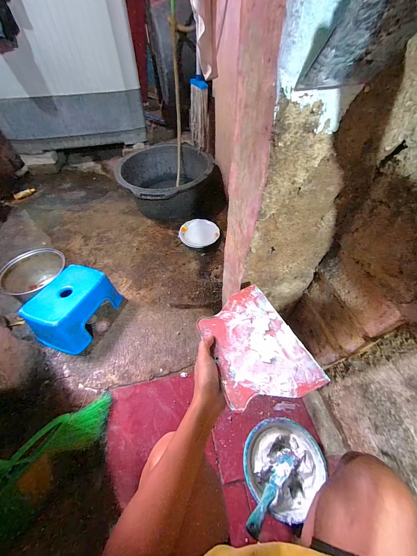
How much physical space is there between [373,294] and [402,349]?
0.12 meters

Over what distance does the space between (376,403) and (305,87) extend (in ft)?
1.96

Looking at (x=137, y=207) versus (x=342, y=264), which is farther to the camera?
(x=137, y=207)

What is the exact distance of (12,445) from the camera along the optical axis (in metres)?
0.65

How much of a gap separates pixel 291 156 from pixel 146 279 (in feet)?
2.86

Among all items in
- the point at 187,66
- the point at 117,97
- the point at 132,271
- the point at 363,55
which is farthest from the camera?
the point at 117,97

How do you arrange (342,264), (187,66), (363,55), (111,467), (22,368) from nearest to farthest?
(363,55), (342,264), (111,467), (22,368), (187,66)

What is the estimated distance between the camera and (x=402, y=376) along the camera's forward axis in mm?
413

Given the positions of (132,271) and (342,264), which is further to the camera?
(132,271)

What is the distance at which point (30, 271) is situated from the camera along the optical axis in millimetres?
969

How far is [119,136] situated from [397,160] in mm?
1852

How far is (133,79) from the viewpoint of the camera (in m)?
1.46

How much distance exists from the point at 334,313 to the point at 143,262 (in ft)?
2.85

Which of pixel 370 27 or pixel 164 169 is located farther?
pixel 164 169

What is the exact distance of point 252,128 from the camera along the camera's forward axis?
0.30m

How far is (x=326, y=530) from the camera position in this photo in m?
0.36

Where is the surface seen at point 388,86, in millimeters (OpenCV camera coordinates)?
(193, -204, 240)

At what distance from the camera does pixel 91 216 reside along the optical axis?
4.447 feet

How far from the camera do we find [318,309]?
0.56 metres

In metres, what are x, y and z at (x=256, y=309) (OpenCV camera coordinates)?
(0.091, 0.059, 0.423)

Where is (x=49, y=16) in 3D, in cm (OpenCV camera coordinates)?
(-78.5, -129.2, 110.9)

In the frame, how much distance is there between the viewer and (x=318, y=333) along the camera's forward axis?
1.878 ft

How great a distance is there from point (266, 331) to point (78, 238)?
1218mm
